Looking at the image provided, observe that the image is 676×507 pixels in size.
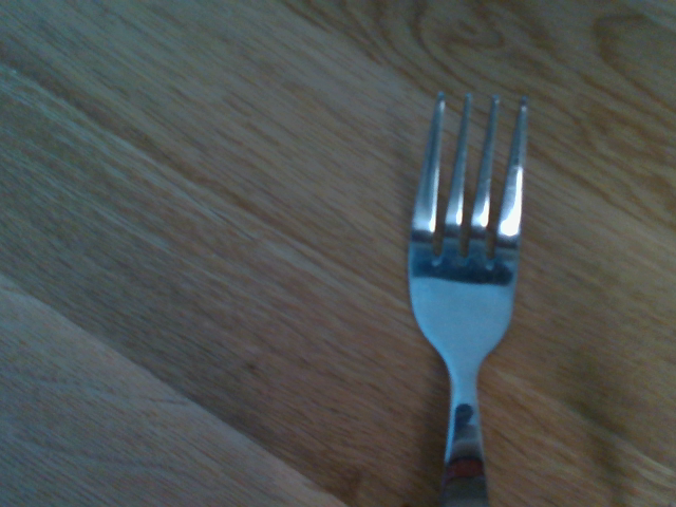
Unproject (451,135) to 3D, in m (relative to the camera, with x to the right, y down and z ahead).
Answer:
(0.029, -0.029, 0.166)

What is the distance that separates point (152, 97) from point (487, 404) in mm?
116

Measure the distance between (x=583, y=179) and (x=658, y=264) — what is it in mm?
28

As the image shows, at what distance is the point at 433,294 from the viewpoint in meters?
0.158

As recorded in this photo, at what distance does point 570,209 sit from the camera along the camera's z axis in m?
0.163

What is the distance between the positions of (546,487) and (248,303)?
0.278 ft

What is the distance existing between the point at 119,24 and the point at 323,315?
94 mm

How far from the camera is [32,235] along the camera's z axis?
164mm

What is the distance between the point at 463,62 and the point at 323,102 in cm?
3.8

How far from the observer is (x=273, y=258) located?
16.3 centimetres

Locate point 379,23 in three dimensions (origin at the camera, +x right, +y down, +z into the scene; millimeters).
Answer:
(11, -59, 170)

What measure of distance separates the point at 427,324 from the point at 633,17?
0.097 meters

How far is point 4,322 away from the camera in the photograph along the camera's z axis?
0.529ft

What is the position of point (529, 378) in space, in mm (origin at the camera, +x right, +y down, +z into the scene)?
(47, 32, 158)

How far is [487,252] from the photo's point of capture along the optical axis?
16.1 centimetres

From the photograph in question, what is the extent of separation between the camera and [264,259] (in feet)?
0.533

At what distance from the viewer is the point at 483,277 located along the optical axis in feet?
0.519

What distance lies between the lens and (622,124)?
166mm
